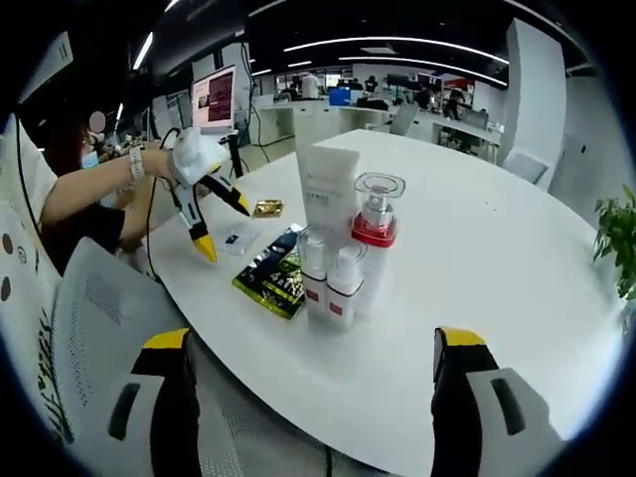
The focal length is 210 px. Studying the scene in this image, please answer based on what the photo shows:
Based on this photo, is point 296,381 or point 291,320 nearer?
point 296,381

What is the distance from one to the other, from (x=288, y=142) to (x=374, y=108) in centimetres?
172.3

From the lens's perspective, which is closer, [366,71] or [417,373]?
[417,373]

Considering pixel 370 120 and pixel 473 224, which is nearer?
pixel 473 224

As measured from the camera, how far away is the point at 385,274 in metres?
0.290

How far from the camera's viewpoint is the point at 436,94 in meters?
2.618

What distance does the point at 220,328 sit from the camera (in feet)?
0.777

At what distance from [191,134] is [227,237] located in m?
0.213

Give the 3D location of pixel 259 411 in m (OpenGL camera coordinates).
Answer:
(-0.058, -0.181, -0.160)

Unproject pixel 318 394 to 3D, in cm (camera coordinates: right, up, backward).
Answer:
(0.4, -15.8, -17.4)

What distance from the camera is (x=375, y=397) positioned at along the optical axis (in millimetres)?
165

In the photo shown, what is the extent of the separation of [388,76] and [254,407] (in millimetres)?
5746

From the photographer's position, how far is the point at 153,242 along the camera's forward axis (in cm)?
38.8

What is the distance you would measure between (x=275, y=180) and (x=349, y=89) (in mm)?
2498

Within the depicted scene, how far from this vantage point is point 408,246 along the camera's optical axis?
33.1 cm

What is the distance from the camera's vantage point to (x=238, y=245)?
1.178 ft

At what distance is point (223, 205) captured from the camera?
0.481m

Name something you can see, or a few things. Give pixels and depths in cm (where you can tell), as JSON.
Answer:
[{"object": "perfume bottle", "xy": [376, 214], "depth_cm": 16.1}, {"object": "clear sachet", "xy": [235, 238]}, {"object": "pouch", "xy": [278, 272], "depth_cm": 30.2}, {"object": "gold sachet", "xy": [265, 208], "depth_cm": 44.7}, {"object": "white tube", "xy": [331, 187], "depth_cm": 17.1}]
